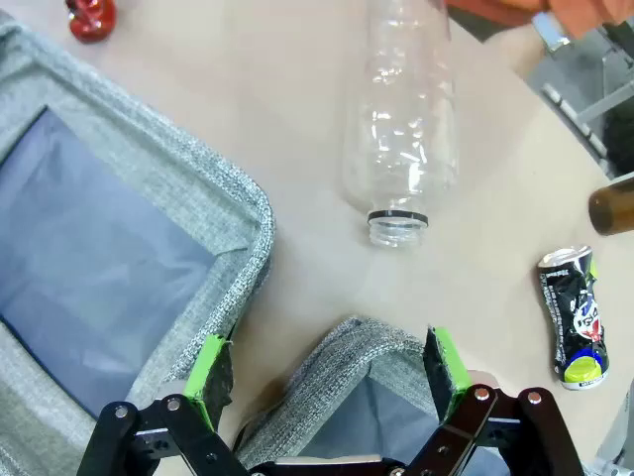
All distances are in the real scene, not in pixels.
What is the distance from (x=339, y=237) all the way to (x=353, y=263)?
22 millimetres

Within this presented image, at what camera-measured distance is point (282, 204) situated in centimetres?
26.8

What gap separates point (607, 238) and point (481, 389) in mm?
368

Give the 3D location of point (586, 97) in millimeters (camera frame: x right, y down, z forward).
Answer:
(1332, -729, 1316)

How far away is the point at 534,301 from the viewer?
0.292m

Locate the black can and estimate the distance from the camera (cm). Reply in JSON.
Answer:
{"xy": [575, 327], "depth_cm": 25.9}

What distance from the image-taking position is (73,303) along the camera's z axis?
0.226 metres

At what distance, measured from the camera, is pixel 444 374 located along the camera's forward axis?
0.361 ft

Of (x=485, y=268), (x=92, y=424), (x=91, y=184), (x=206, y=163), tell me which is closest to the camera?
(x=206, y=163)

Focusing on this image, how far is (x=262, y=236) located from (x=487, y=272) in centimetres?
21.4

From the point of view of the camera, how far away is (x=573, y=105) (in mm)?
1300

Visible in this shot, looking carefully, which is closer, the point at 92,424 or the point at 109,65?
the point at 92,424

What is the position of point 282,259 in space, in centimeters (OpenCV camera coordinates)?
(-2.6, 1.1, 26.3)

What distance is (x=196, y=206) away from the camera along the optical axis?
9.44 inches

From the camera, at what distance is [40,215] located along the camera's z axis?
0.747ft

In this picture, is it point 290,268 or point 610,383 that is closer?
point 290,268

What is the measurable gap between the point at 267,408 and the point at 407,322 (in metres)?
0.125

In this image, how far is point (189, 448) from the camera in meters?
0.073
